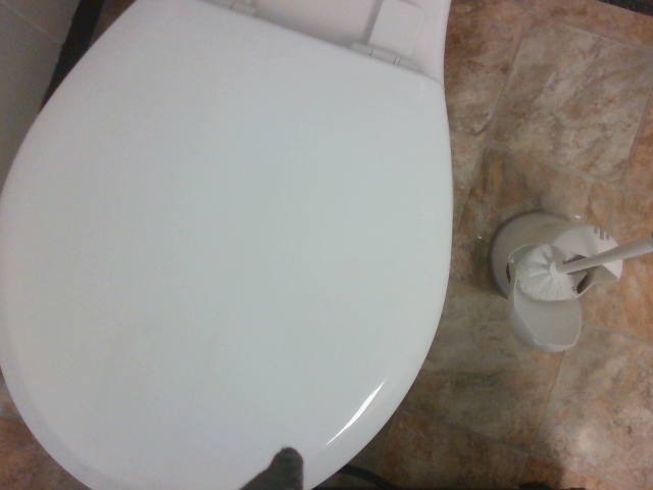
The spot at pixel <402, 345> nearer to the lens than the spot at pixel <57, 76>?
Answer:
Yes
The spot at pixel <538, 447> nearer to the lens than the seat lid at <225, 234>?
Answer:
No
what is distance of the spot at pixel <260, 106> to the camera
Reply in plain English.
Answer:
Around 0.484 m.
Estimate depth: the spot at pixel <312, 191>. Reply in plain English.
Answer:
Estimated at 0.472 m.
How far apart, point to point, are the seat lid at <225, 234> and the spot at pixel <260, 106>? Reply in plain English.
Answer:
That's roughly 0.104 m.
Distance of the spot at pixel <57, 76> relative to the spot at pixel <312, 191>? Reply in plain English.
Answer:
0.530 m
